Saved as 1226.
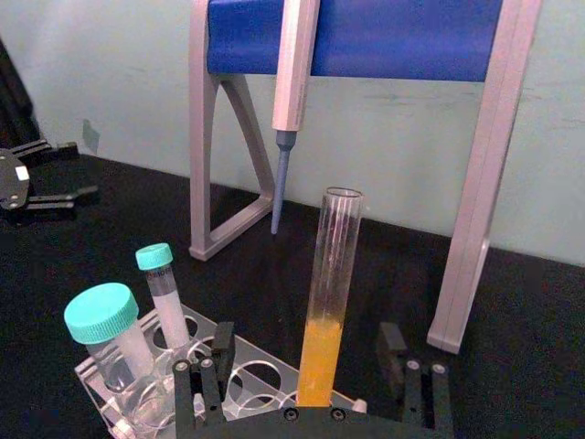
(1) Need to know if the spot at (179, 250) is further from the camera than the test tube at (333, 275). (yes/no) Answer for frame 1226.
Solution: yes
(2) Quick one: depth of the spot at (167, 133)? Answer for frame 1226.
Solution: approx. 25.2 in
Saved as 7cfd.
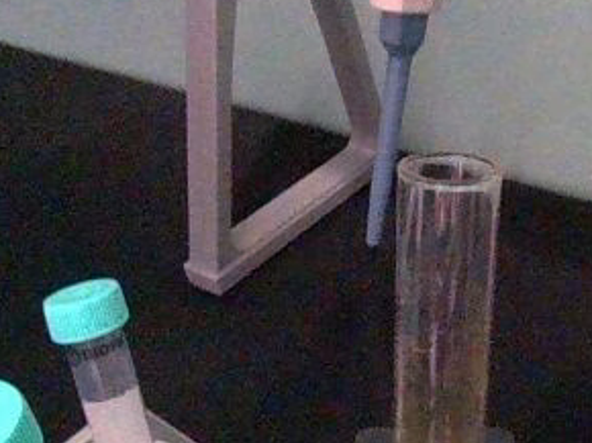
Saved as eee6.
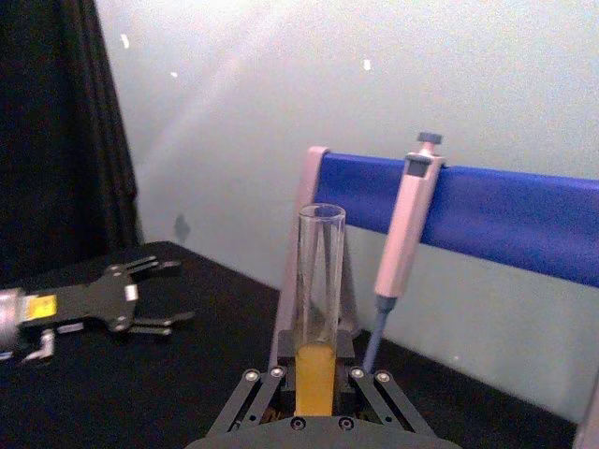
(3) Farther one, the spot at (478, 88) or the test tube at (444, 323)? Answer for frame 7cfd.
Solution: the spot at (478, 88)
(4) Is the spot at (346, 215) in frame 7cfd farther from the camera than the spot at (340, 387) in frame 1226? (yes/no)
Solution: yes
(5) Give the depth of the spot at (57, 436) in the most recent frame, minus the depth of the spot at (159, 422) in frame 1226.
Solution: 6.1 in
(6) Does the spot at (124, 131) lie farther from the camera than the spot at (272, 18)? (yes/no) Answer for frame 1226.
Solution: yes
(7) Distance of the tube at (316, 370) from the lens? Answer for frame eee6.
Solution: approx. 5.5 in
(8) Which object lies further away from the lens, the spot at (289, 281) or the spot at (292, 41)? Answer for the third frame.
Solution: the spot at (292, 41)
